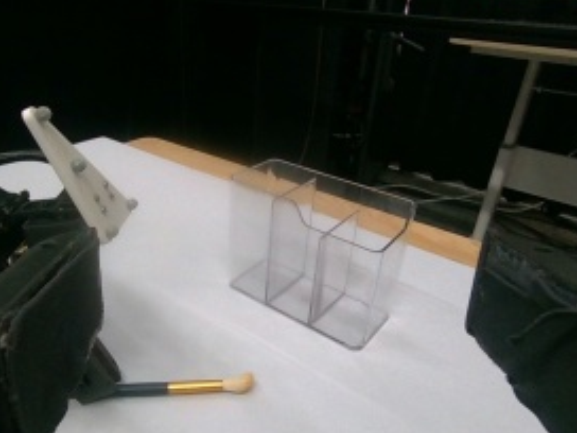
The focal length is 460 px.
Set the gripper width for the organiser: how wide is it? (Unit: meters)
0.131 metres
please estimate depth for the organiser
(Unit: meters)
0.322 metres
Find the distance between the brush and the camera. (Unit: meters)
0.295 metres
